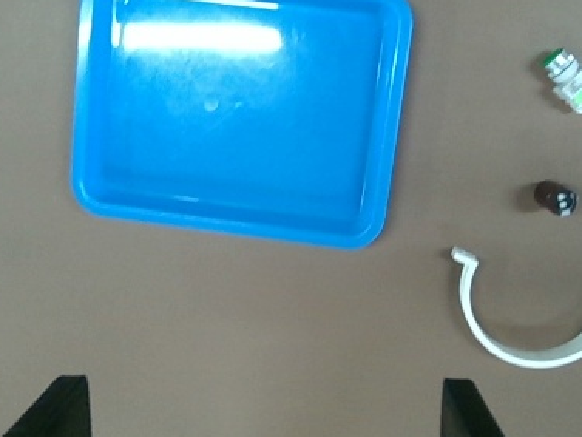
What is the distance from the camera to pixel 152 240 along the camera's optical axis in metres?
0.664

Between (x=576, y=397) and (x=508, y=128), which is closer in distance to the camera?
(x=508, y=128)

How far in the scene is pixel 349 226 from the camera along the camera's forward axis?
630mm

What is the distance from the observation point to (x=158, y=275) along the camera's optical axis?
2.205 feet

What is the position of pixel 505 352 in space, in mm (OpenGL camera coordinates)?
(229, -143, -641)

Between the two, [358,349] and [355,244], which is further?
[358,349]

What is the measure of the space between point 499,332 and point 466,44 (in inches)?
12.23

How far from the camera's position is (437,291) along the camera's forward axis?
649mm

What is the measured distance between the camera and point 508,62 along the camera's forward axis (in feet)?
1.940

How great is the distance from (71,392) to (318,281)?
522 millimetres

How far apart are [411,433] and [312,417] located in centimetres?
11.3

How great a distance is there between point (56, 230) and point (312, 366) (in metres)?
0.324

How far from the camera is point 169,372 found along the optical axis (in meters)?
0.696

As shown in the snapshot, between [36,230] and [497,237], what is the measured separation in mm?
506

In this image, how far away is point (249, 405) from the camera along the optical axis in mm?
695

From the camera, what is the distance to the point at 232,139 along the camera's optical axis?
634 millimetres

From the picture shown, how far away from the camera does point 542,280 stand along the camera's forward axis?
2.089ft

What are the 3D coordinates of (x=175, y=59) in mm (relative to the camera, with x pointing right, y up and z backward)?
(-121, 167, -621)

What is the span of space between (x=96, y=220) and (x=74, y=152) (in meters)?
0.081

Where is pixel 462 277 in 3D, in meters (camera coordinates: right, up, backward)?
(0.178, -0.060, -0.620)

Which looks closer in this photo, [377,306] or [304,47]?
[304,47]
